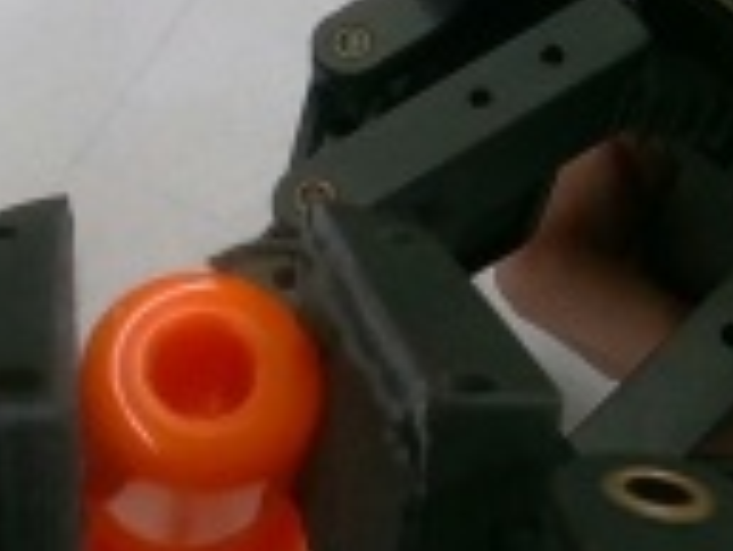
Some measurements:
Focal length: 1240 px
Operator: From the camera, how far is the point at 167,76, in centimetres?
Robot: 31 centimetres.
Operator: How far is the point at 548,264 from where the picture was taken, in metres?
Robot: 0.20 metres.
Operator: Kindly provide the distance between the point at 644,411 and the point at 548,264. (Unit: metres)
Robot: 0.07 metres.
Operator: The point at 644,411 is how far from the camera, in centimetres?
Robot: 14 centimetres.
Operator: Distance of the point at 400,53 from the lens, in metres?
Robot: 0.16 metres.
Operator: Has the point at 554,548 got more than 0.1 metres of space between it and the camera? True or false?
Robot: False.
